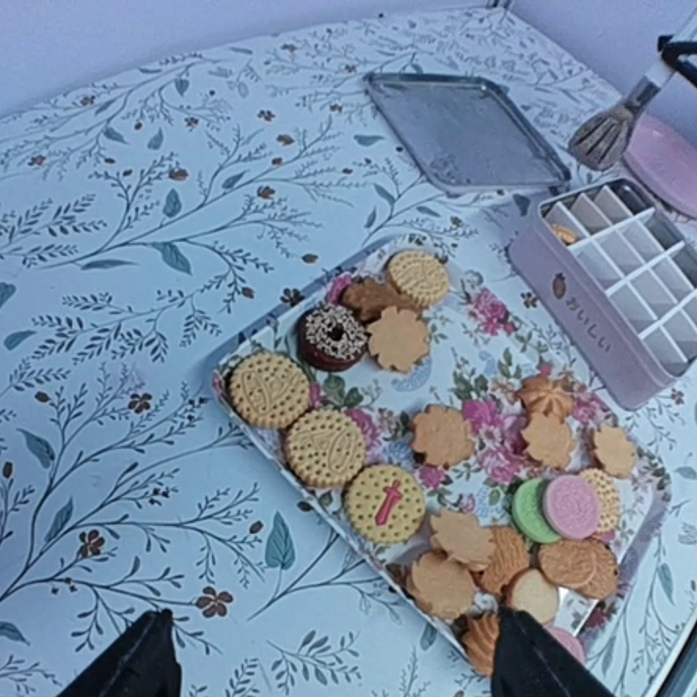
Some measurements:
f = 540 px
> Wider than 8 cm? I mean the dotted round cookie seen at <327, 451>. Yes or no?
No.
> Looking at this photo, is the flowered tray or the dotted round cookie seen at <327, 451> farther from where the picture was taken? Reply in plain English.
That would be the flowered tray.
